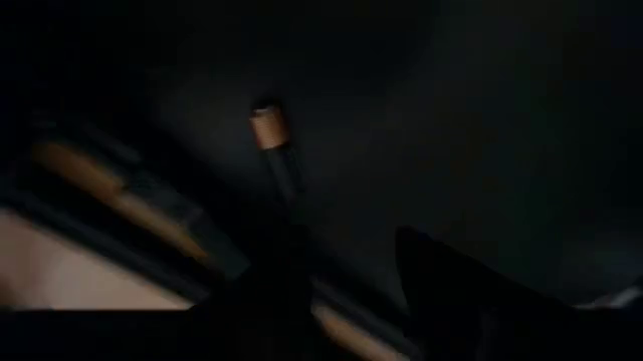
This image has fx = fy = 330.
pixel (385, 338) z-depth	0.250 meters
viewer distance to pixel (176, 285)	0.196 meters
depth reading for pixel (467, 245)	0.216 meters
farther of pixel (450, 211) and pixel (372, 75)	Pixel (450, 211)
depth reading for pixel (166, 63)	0.143 meters
